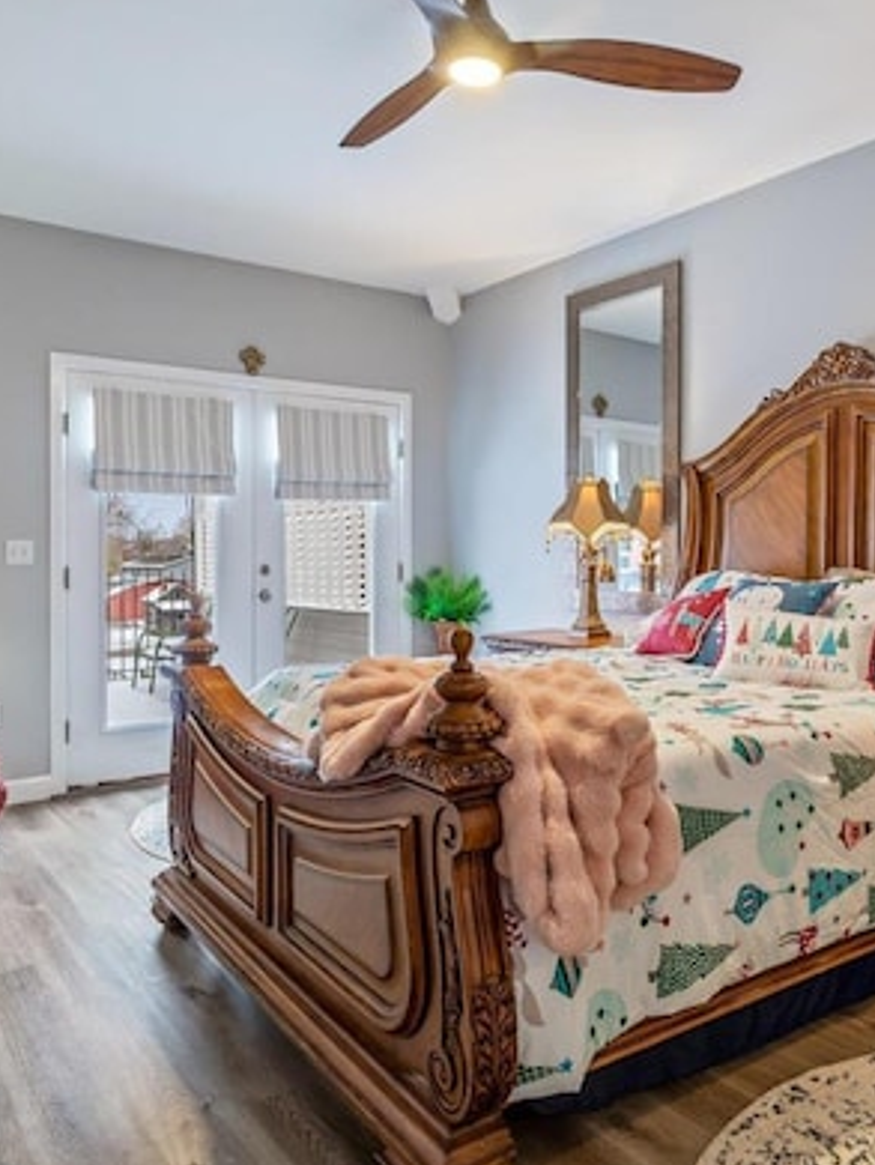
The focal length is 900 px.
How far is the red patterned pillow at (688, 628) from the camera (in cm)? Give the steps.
Edge pixels: (635, 651), (729, 589)
Actual size ≈ 44.4 cm
Size in pixels = √((729 − 635)² + (651 − 589)²) = 113 px
Distance = focal length × actual size / size in pixels = 900 × 44.4 / 113 = 353.6 cm
